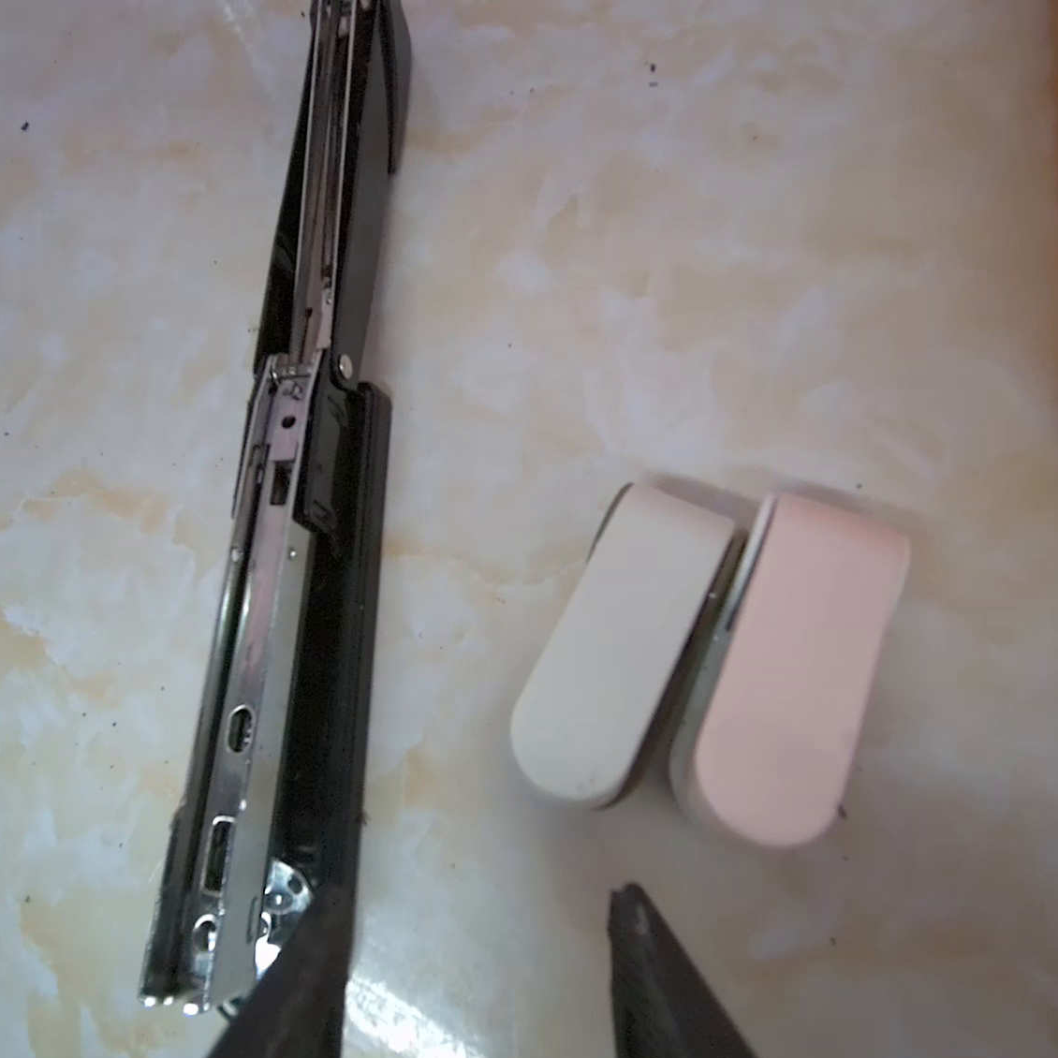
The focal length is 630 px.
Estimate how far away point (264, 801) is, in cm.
13.2
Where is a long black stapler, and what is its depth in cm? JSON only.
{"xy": [298, 583], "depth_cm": 15.0}
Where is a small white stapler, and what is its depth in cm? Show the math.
Location: (619, 652)
Edge pixels: (547, 795), (679, 498)
Apparent span = sqrt((679 - 547)^2 + (795 - 498)^2) = 325 px
Physical span: about 5.9 cm
Distance from the camera = focal length * physical span / apparent span = 630 * 5.9 / 325 = 11.4 cm
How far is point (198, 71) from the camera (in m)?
0.251
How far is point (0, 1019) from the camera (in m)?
0.165
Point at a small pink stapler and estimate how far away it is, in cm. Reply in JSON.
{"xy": [785, 670], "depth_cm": 10.5}
